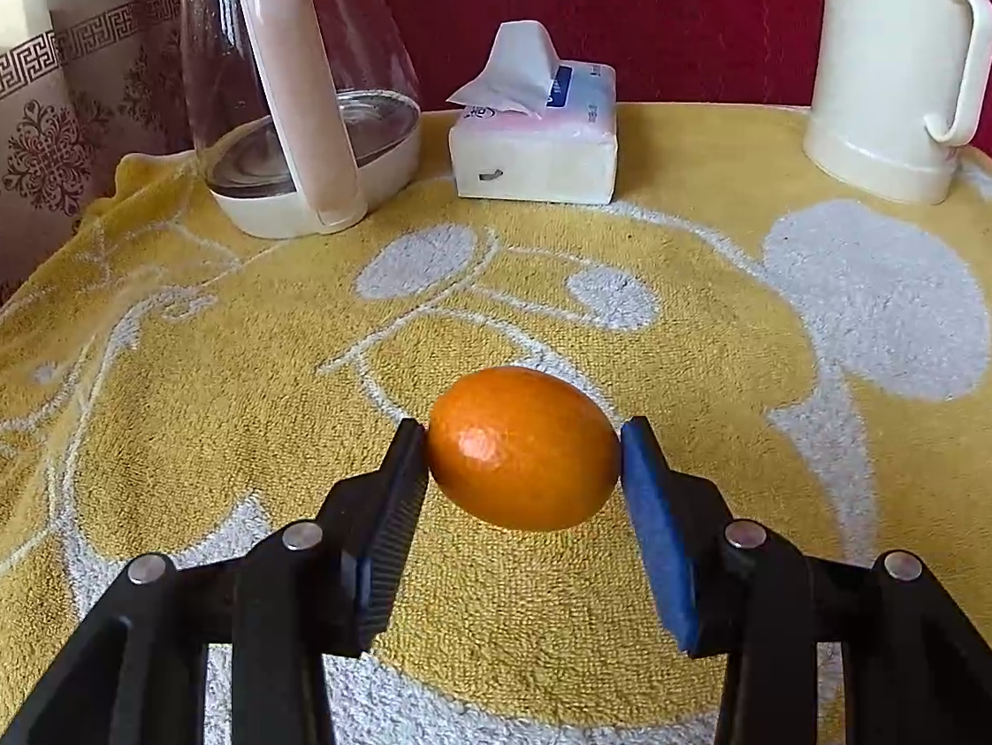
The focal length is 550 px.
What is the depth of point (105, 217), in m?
0.288
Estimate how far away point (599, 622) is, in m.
0.131
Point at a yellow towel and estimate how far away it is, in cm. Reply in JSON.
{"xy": [174, 416], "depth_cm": 19.0}
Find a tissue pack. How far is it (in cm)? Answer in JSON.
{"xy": [537, 133], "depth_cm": 28.5}
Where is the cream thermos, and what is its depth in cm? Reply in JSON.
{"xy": [899, 27], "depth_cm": 24.4}
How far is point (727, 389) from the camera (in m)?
0.193
